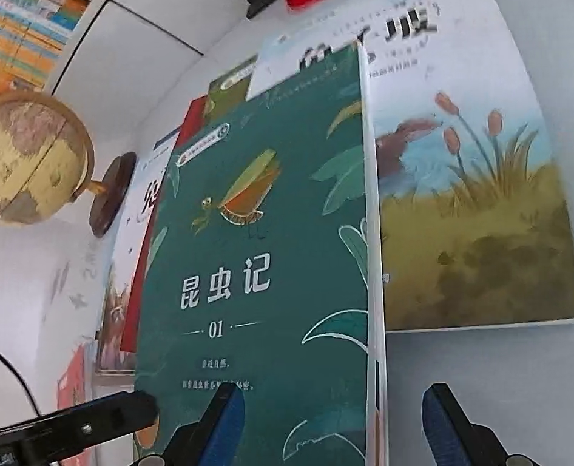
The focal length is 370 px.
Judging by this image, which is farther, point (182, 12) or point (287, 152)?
point (182, 12)

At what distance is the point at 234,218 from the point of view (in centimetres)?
18.8

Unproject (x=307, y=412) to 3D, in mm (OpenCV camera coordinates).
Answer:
(6, 62, 118)

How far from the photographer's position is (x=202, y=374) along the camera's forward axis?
0.162 meters

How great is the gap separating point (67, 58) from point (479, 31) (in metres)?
0.556

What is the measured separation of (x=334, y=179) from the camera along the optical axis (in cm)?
15.4

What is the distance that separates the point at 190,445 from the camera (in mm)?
83

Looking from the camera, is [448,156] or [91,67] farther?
[91,67]

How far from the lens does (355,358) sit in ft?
0.381

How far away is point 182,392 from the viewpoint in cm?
16.7

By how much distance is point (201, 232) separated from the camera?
0.203 meters

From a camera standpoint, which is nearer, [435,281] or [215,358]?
[435,281]

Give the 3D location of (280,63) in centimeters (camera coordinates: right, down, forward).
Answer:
(-0.7, -11.7, 23.9)

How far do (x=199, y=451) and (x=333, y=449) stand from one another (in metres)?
0.049

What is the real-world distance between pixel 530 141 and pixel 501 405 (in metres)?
0.094

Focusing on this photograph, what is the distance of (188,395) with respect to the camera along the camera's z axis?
0.163 m

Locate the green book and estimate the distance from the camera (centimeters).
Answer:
(276, 290), 15.0 centimeters

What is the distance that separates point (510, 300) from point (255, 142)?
15.4 cm
